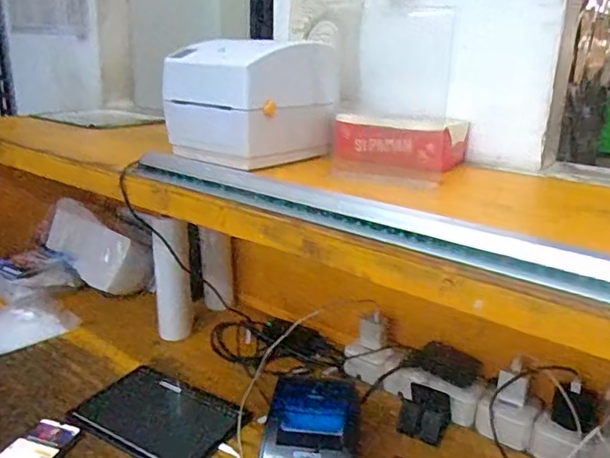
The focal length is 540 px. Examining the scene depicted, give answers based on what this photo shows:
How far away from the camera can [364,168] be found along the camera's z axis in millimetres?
762

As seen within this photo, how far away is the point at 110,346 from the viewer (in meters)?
1.067

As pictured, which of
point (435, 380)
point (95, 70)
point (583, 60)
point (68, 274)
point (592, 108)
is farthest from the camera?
point (592, 108)

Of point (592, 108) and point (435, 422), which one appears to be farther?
point (592, 108)

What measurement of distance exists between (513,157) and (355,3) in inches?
14.27

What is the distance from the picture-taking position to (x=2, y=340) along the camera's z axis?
1.008 m

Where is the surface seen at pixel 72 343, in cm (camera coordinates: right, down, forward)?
(-45.5, 22.4, 106.0)

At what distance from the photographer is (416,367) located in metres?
0.897

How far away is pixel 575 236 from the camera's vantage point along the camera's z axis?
22.99 inches

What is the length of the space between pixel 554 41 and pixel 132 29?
1.086m

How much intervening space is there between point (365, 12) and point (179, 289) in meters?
0.607

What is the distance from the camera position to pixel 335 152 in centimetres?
82.0

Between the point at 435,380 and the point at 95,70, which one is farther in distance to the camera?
the point at 95,70

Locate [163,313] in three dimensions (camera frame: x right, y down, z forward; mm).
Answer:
(-277, 165, 1060)

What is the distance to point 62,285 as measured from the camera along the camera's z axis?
1194mm

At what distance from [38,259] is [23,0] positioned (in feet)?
2.417

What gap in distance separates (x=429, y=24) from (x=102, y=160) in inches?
21.02

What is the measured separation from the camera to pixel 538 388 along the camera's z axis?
800 millimetres

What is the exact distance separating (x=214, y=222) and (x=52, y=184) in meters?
0.813

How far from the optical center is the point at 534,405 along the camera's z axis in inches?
31.74

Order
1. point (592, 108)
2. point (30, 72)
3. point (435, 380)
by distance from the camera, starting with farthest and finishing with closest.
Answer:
point (592, 108), point (30, 72), point (435, 380)

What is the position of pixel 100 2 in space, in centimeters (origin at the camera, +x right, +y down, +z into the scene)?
(-50.1, -55.2, 132.2)

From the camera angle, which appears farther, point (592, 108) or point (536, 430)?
point (592, 108)
